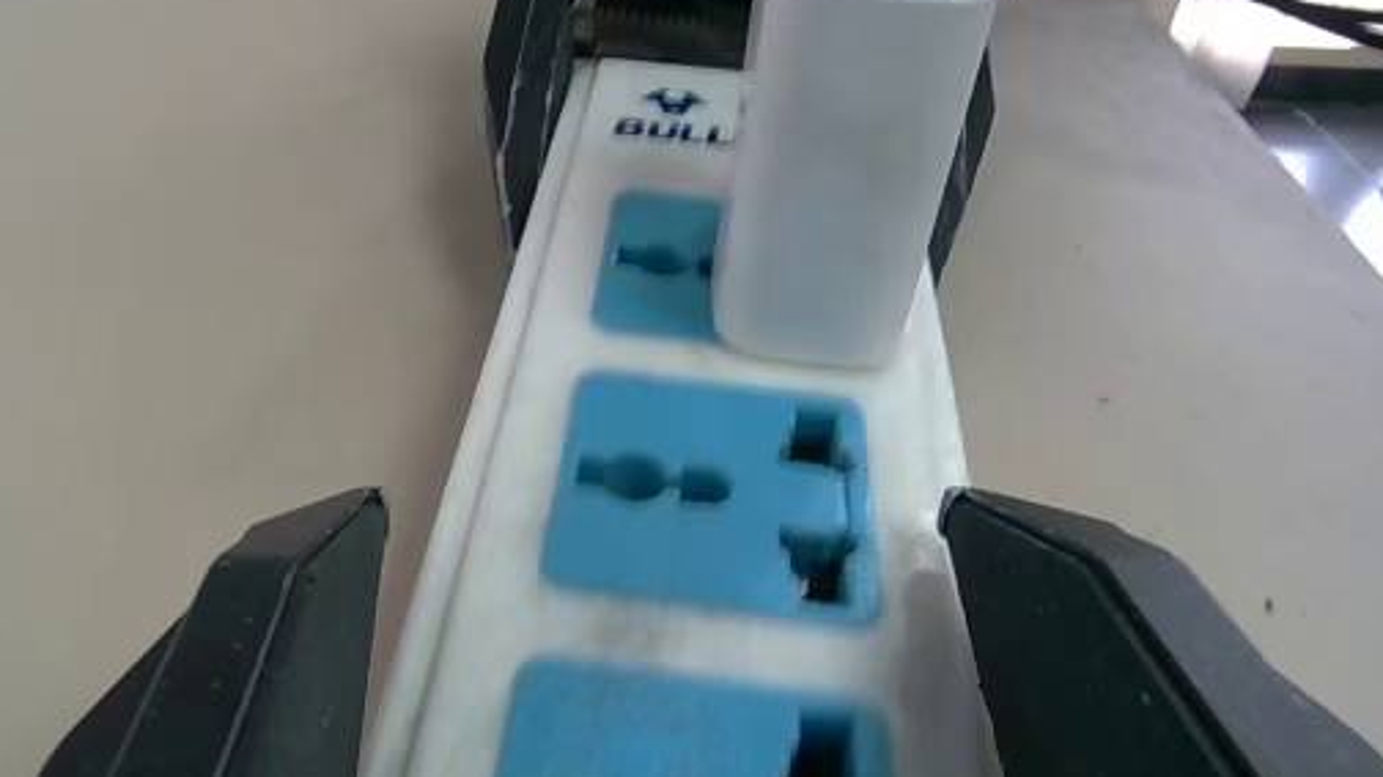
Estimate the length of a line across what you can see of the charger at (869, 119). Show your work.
Actual span ≈ 2.3 cm
Edge pixels: (744, 103), (959, 132)
Apparent span = √((959 - 744)² + (132 - 103)²) = 217 px
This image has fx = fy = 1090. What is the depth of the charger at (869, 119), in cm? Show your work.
Distance = focal length × actual span / apparent span = 1090 × 2.3 / 217 = 11.6 cm
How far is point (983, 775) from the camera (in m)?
0.093
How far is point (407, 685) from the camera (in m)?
0.102
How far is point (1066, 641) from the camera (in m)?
0.081
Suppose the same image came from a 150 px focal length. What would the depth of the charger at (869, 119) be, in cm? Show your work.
Distance = focal length × actual span / apparent span = 150 × 2.3 / 217 = 1.6 cm
